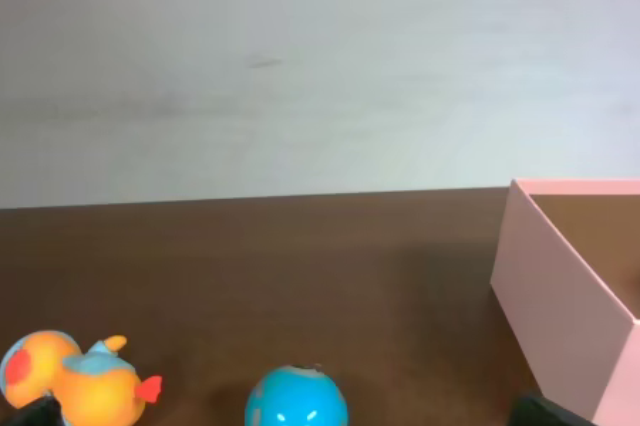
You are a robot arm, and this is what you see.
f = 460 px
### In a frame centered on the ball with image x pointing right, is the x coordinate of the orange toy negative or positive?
negative

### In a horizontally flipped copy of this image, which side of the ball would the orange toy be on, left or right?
right

